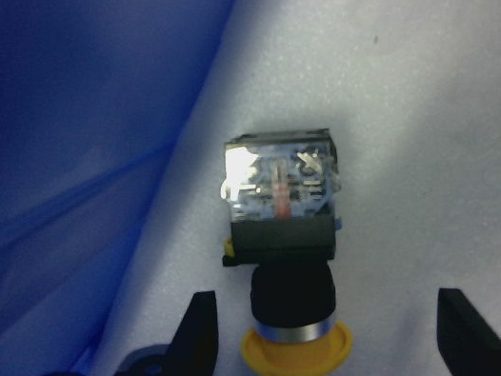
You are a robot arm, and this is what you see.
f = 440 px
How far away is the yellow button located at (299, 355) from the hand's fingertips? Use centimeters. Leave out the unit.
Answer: 2.1
